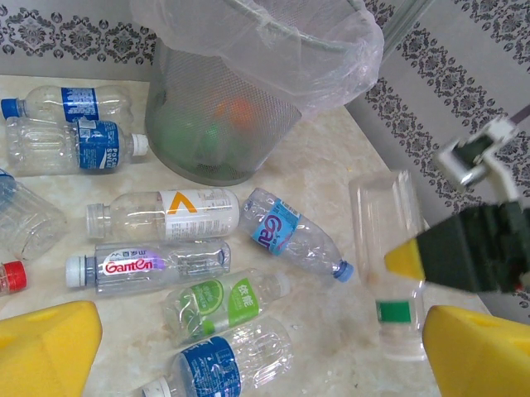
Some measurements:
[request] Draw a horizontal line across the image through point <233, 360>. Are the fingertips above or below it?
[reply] above
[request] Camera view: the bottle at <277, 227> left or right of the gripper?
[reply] right
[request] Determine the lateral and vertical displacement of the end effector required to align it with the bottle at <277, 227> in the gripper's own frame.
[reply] right 2.2 cm; down 16.7 cm
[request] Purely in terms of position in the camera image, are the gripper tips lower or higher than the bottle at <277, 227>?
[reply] lower
